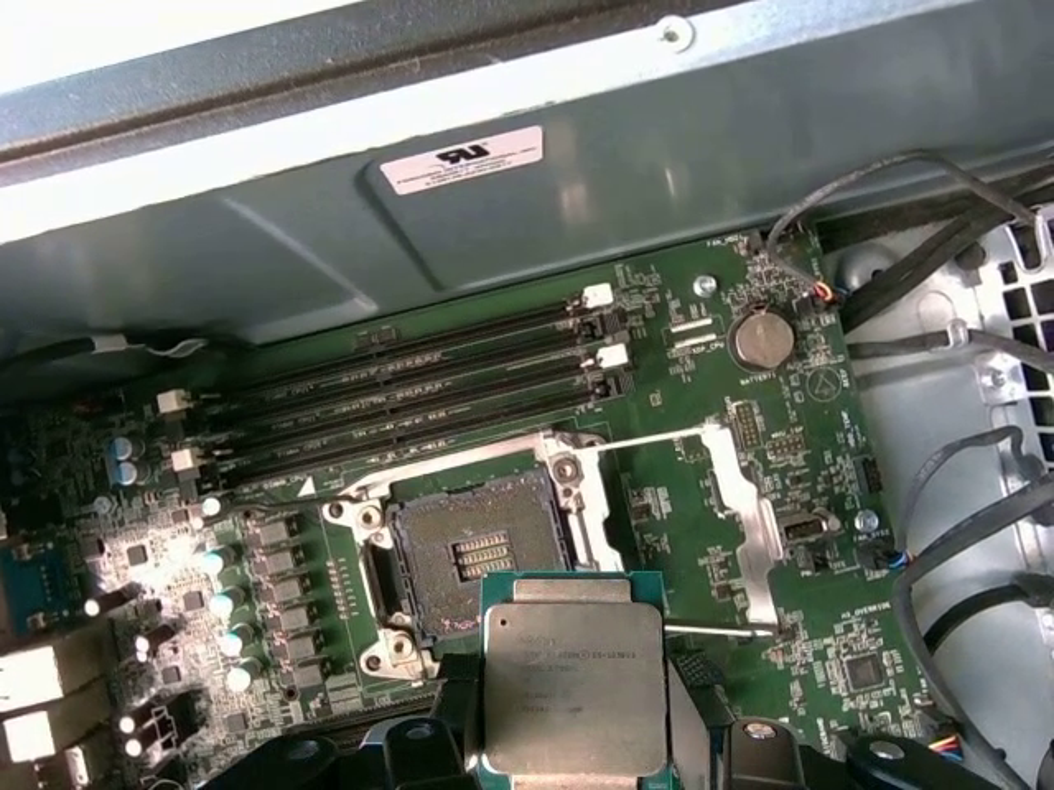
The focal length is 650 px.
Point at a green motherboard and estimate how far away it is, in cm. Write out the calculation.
Position in the image: (685, 357)
Edge pixels: (115, 631), (877, 475)
Apparent size = sqrt((877 - 115)^2 + (631 - 475)^2) = 778 px
Real size: about 27.6 cm
Depth = focal length * real size / apparent size = 650 * 27.6 / 778 = 23.1 cm
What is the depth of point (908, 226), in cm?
24.5
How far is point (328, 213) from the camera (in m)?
0.133
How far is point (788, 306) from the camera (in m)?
0.231
